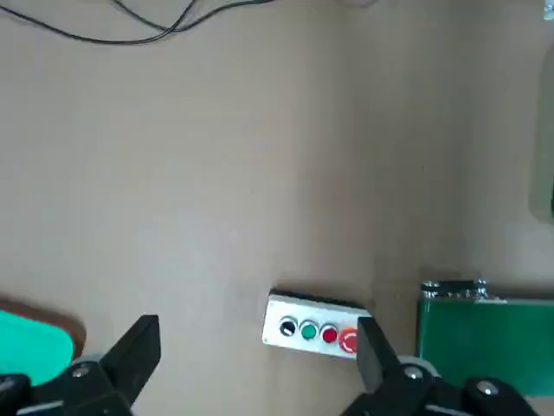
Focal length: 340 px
From the camera, how far is the point at x=272, y=230? Tell me briefly.
Answer: 0.586 metres.
Roughly how far is the point at x=318, y=312 from the control box located at x=313, y=328 in the actual scene? Answer in a sentence.
Answer: The distance is about 0.025 metres.
Let me know the depth of the point at x=479, y=217. Answer in a sentence.
Answer: Its depth is about 0.593 metres.
What's the distance to the control box located at x=313, y=328 from the camera position? Answer in a sentence.
Answer: I'd estimate 0.520 metres.
The point at x=480, y=314 is how far from the camera? Tell me briefly.
Answer: 0.540 metres.
Looking at this photo, what's the depth of the point at x=435, y=138? Answer in a sentence.
Answer: The point at x=435, y=138 sits about 0.584 metres away.
Please determine how far apart the point at x=479, y=217 and the point at x=272, y=230 are. Tell me briefly.
Answer: Roughly 0.369 metres in a straight line.
